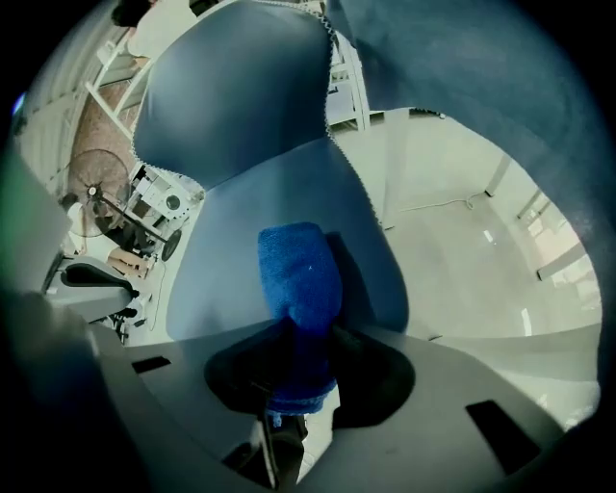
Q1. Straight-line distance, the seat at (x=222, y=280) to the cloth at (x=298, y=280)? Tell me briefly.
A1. 16.8 cm or so.

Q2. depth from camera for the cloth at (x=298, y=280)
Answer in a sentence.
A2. That's 10.9 cm.

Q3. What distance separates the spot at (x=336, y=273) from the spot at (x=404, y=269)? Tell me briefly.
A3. 53.6 cm

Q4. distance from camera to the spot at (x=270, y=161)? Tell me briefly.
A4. About 31.4 cm.

